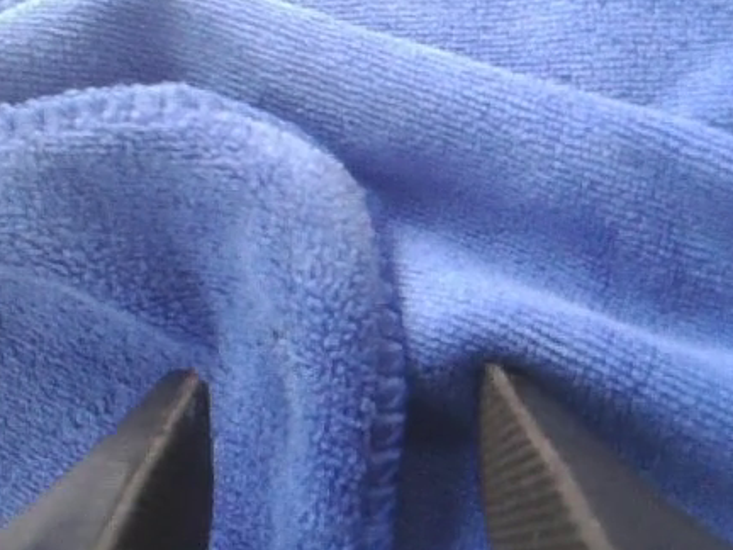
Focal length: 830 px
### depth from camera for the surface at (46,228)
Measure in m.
Around 0.119 m.

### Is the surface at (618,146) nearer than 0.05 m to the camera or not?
No.

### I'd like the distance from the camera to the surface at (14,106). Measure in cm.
Around 12.1 cm.

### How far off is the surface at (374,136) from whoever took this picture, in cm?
Around 12.2 cm.

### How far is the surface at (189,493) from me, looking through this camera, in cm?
Around 11.7 cm.

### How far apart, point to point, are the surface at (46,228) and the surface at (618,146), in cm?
Around 8.2 cm.

